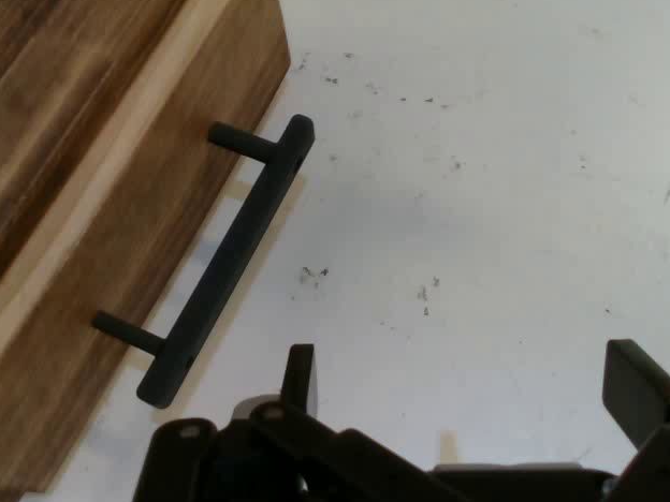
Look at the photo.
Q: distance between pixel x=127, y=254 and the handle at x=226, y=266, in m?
Looks like 0.05 m.
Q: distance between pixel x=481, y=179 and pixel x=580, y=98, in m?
Looks like 0.09 m.
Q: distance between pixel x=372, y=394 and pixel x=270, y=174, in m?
Looks like 0.14 m.
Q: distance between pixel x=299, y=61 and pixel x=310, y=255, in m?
Looks like 0.16 m.
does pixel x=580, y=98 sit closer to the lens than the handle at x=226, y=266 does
No
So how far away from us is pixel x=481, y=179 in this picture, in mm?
Close to 426 mm.
